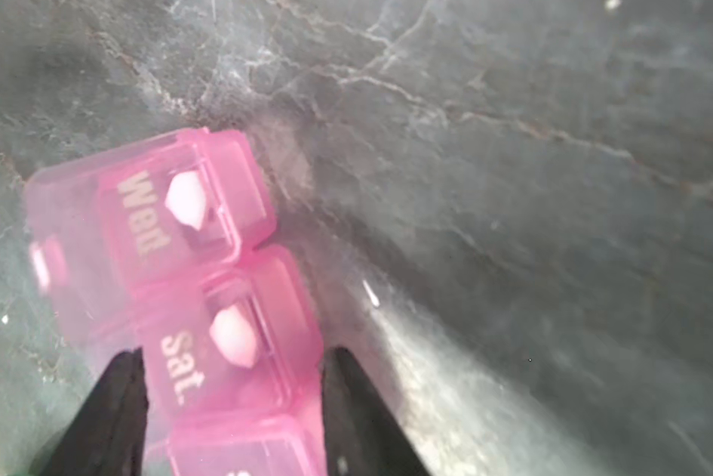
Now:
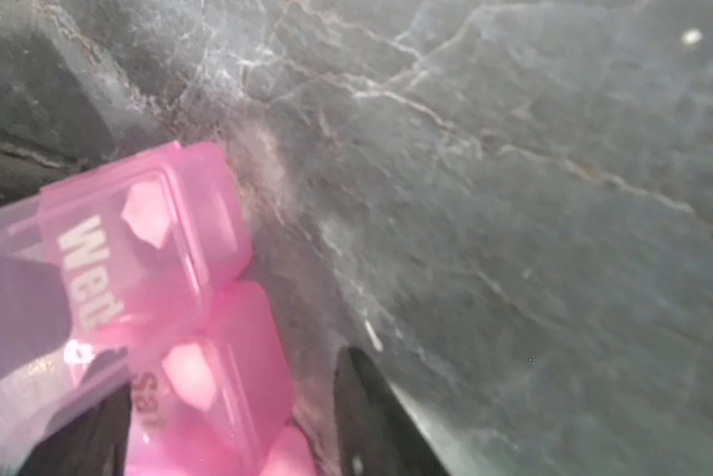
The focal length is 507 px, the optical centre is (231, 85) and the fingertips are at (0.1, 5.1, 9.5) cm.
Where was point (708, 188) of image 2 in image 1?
[643, 135]
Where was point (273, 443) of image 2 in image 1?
[303, 383]
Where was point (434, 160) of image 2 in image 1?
[408, 131]
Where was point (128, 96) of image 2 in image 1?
[161, 100]
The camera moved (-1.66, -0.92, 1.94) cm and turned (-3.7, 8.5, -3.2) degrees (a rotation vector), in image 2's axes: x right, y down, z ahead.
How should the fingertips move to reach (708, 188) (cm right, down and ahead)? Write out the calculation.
In image 1: (643, 135)
Lens distortion: small
With the camera's turn undone = (643, 135) rotated by (3.7, -8.5, 3.2) degrees = (527, 117)
Parallax in x = 527 - 708 = -181 px
Pixels from centre = 527 - 231 = 296 px
Depth = (focal length * move right - pixels from centre * move ahead) / parallax = (507 * (-1.66) - 296 * 1.94) / (-181) = (-841.62 - 574.24) / (-181) = -1415.86 / (-181) = 7.8 cm
Right of the camera = (x - centre x) * depth / focal length = (708 - 231) * 7.8 / 507 = 7.3 cm
Down from the camera = (y - centre y) * depth / focal length = (188 - 85) * 7.8 / 507 = 1.6 cm
From the fingertips = (right, down, depth) - fingertips = (7.3, 1.6, 7.8) - (0.1, 5.1, 9.5) = (7.2, -3.5, -1.7) cm
Between the fingers? no
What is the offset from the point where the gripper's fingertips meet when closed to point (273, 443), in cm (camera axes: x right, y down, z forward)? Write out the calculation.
In image 1: (303, 383)
Lens distortion: small
With the camera's turn undone = (303, 383) rotated by (3.7, -8.5, 3.2) degrees = (211, 340)
Parallax in y = 340 - 443 = -103 px
Pixels from centre = 340 - 85 = 255 px
Depth = (focal length * move down - pixels from centre * move ahead) / parallax = (507 * (-0.92) - 255 * 1.94) / (-103) = (-466.44 - 494.7) / (-103) = -961.14 / (-103) = 9.3 cm
Right of the camera: about 0.8 cm
Down from the camera: about 6.1 cm
From the fingertips = (right, down, depth) - fingertips = (0.8, 6.1, 9.3) - (0.1, 5.1, 9.5) = (0.7, 1.0, -0.2) cm
Between the fingers? yes
